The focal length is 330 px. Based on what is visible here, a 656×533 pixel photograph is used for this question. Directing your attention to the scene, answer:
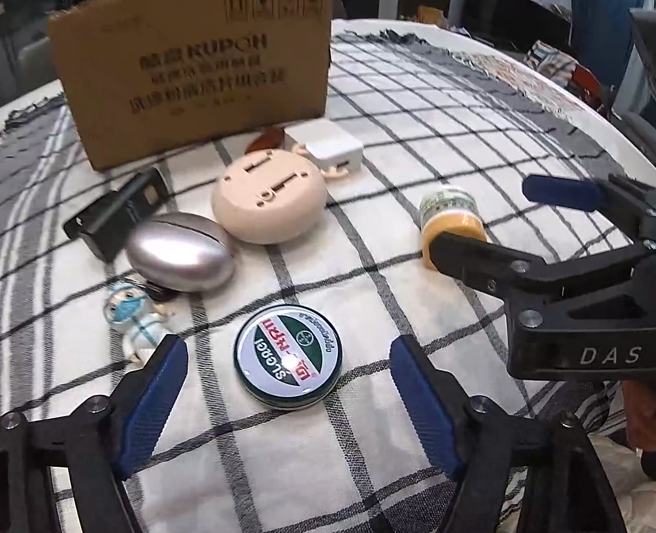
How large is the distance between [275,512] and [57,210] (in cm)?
27.0

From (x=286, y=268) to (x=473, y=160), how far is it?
21.7 cm

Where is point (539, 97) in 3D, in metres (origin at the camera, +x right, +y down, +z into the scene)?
(0.439, -0.326, 0.493)

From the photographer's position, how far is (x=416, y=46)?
0.56 m

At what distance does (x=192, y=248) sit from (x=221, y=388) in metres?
0.07

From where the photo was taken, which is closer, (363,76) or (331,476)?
(331,476)

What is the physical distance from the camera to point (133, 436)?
0.210 feet

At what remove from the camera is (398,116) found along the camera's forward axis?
325 mm

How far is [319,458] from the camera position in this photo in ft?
0.42

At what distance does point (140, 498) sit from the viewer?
10.1 cm

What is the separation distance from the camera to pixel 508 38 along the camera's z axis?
264.2 centimetres

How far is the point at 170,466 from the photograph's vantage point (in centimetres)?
11.4

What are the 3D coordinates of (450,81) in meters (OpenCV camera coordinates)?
(0.202, -0.285, 0.433)

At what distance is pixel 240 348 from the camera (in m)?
0.14

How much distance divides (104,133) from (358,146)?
0.688 ft

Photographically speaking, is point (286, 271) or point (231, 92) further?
point (231, 92)

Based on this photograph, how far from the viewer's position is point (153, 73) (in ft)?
0.63

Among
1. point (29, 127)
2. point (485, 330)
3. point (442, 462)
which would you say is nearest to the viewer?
point (442, 462)

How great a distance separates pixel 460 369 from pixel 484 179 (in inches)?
7.30

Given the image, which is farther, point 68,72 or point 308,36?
point 308,36

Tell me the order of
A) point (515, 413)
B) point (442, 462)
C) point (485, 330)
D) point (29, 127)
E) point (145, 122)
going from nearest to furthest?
point (442, 462) < point (515, 413) < point (485, 330) < point (145, 122) < point (29, 127)

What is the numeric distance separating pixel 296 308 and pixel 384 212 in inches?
4.22

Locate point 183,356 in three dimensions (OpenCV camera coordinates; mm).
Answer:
(-52, 34, 109)
